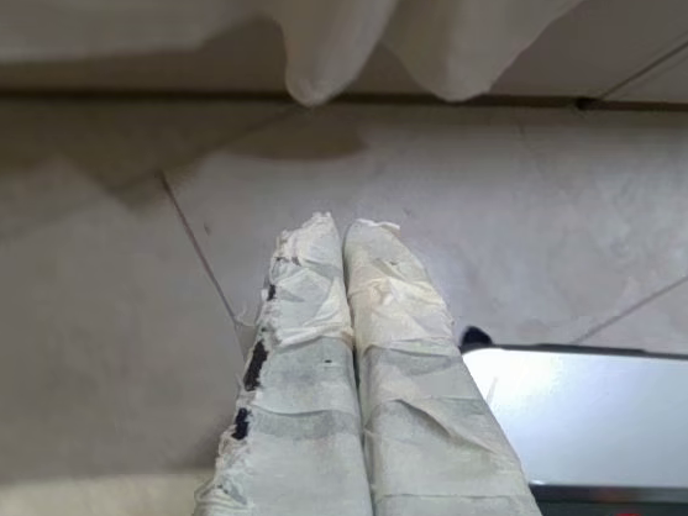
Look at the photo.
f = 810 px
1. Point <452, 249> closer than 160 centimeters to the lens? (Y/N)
Y
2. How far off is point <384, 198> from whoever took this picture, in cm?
Around 80.2 centimeters.
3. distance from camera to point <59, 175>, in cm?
That's 71.9 centimeters.
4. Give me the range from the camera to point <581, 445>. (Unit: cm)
Approximately 54.7 centimeters.
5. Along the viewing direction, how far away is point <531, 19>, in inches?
Point <531, 19> sits about 22.3 inches away.
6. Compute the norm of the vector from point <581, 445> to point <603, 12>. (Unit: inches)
Around 12.7 inches.
